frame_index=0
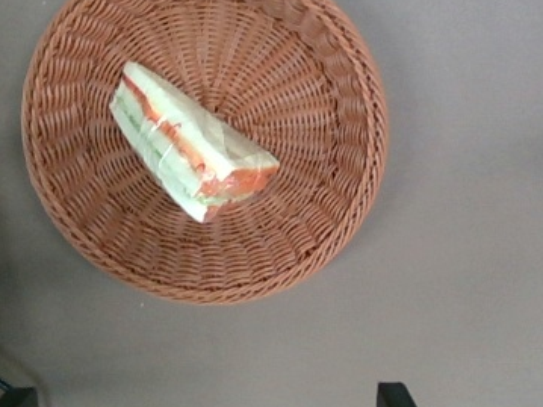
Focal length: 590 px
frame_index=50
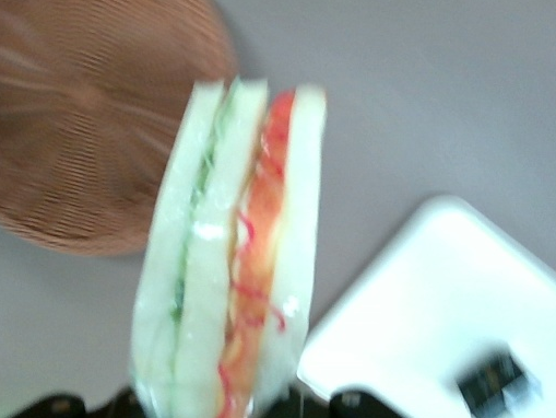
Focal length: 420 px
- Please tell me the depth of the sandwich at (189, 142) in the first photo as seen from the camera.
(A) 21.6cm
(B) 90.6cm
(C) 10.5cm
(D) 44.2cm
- D
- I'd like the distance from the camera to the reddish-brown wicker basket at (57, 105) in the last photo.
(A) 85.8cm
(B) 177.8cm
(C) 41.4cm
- C
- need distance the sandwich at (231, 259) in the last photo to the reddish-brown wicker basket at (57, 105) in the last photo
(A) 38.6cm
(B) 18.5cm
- A
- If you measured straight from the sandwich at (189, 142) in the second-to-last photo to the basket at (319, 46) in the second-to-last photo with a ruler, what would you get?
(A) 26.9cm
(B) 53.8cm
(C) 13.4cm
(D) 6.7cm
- C
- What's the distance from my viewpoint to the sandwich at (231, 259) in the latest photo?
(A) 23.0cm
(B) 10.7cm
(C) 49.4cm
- B
